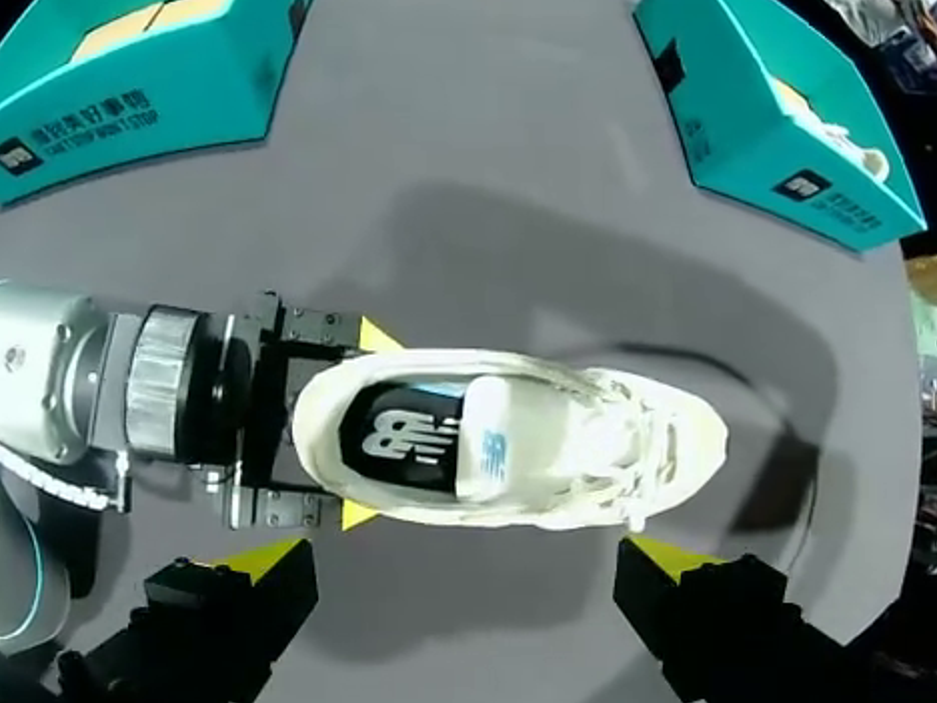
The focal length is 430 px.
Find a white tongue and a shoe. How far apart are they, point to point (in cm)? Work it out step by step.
White tongue: pixel (529, 439), depth: about 21.6 cm
Shoe: pixel (467, 439), depth: about 21.1 cm
Offset across the image: about 3.2 cm
Depth offset = 21.6 - 21.1 = 0.5 cm
Total distance = sqrt(offset across the image^2 + depth offset^2) = sqrt(3.2^2 + 0.5^2) = 3.2 cm
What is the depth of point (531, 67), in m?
0.323
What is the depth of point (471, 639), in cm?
28.1
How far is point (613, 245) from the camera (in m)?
0.320
